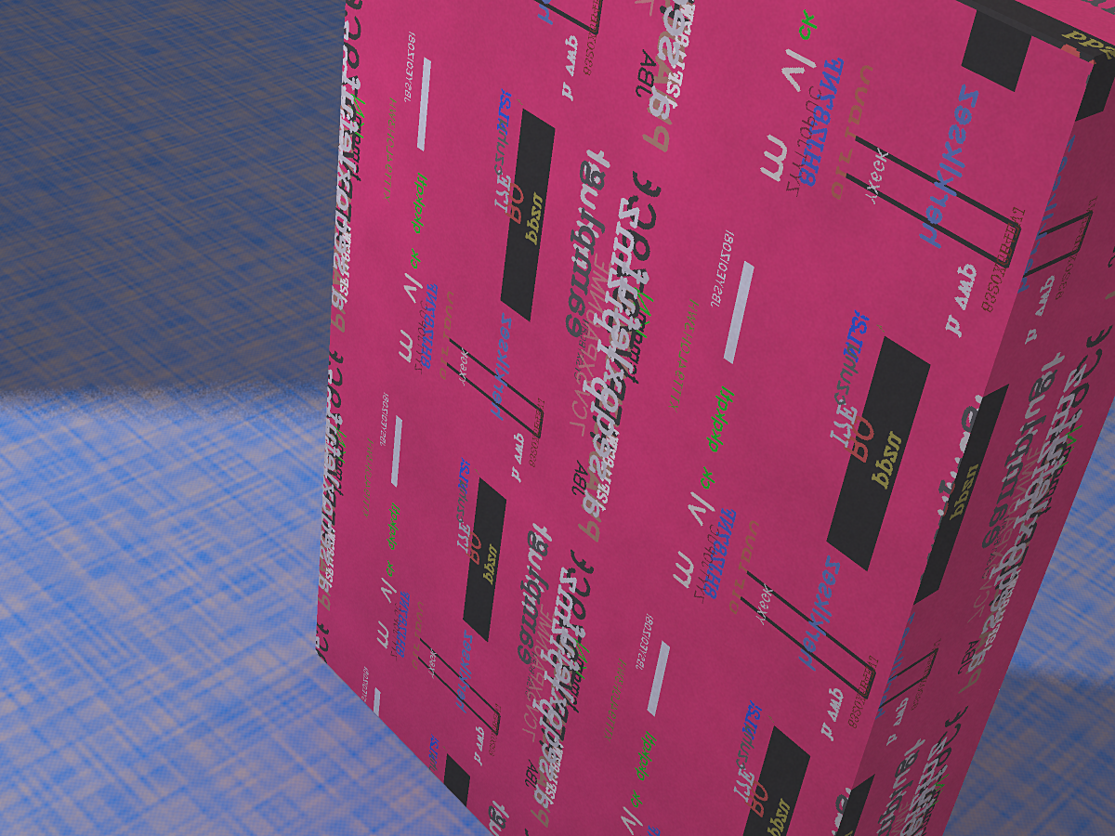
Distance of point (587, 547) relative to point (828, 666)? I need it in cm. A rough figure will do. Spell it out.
seven centimetres
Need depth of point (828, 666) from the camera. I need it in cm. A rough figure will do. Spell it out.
thirty-four centimetres
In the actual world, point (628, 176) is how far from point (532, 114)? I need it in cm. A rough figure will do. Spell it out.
three centimetres
